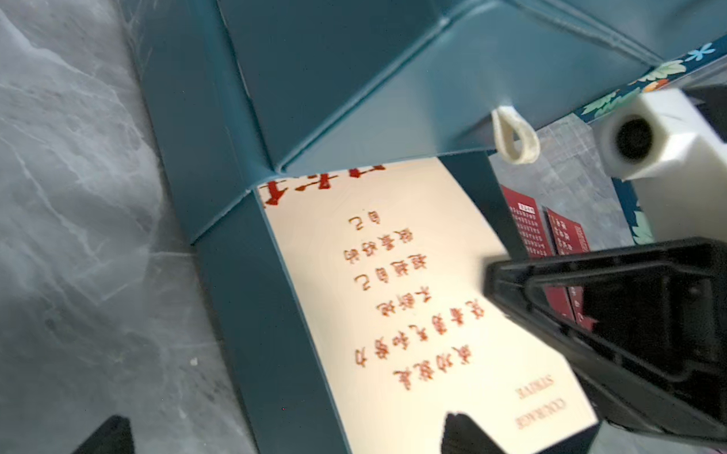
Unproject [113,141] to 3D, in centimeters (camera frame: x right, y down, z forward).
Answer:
(-11.5, -3.7, 15.9)

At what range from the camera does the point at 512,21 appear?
0.276 ft

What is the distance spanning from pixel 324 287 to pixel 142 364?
78 mm

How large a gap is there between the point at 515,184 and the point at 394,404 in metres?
0.355

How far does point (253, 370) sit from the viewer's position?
6.10 inches

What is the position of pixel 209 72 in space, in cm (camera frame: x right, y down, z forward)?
(-5.4, -5.0, 12.5)

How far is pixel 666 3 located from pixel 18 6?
0.237 meters

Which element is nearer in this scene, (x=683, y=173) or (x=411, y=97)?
(x=411, y=97)

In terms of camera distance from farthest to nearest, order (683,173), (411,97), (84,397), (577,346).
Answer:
(683,173) > (577,346) > (84,397) > (411,97)

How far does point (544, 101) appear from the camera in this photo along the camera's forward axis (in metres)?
0.169

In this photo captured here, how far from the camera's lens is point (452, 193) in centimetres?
18.4

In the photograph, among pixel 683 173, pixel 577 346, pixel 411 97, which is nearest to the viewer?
pixel 411 97

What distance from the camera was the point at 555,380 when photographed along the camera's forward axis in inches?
6.94

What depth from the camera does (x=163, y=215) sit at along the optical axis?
0.542 ft

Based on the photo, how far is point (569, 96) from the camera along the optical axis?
0.595ft

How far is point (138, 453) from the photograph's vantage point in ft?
0.436

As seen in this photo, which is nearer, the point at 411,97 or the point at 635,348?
the point at 411,97

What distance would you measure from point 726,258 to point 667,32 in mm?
76

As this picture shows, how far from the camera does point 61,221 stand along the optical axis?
135 millimetres

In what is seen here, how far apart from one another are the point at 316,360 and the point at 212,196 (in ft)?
0.226

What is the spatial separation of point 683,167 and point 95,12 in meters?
0.283

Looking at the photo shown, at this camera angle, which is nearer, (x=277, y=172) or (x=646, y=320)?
(x=277, y=172)

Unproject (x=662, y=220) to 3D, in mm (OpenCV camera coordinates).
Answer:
(132, -3, 202)
